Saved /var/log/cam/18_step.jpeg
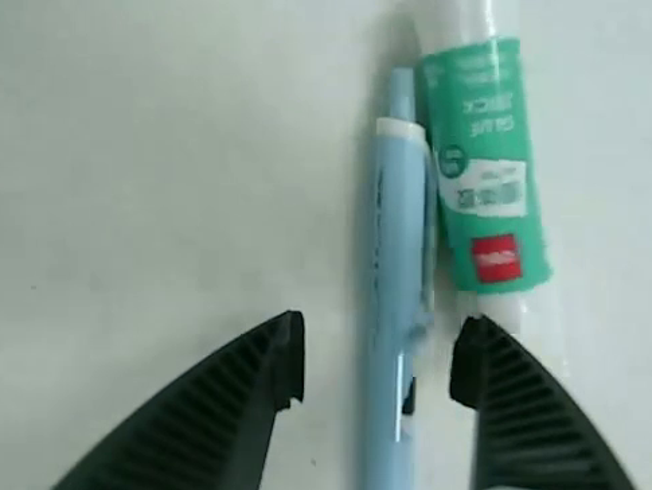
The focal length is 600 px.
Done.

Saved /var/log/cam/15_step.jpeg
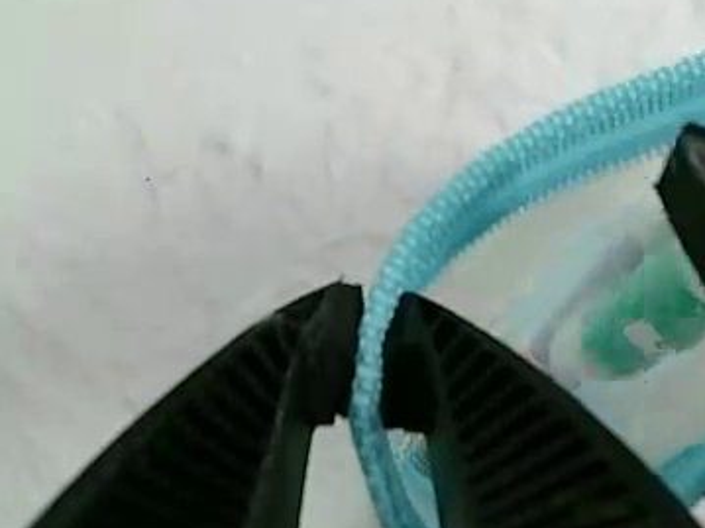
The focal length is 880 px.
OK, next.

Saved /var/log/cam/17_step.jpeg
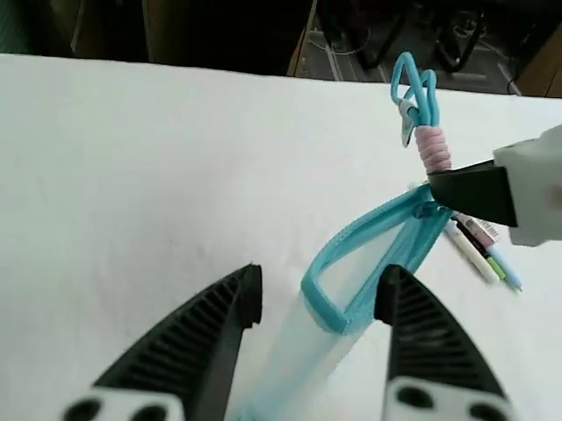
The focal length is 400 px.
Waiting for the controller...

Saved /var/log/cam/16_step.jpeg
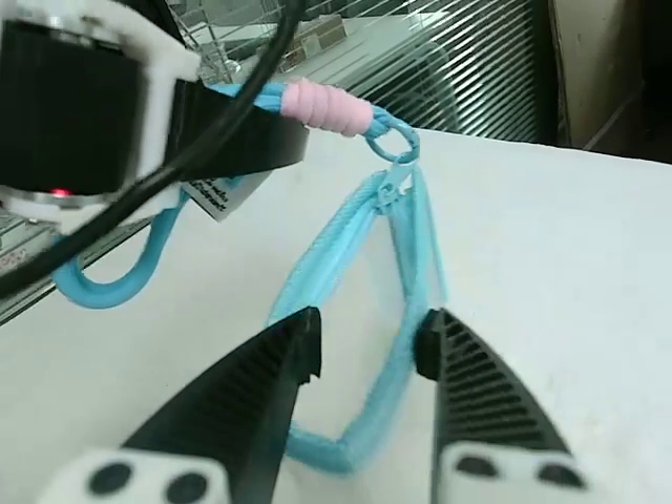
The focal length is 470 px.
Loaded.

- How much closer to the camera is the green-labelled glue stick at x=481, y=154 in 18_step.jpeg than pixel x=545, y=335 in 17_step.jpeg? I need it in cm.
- 26.2 centimeters.
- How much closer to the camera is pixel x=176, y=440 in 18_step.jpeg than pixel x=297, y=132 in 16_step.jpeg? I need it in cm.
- 7.5 centimeters.
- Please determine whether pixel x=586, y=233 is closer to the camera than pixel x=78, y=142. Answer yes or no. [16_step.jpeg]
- No.
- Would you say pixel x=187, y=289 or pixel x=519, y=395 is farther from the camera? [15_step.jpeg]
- Pixel x=187, y=289.
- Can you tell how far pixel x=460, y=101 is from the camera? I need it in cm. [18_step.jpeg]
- 12.5 centimeters.
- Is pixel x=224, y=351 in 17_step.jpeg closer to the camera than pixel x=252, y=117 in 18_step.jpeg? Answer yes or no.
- Yes.
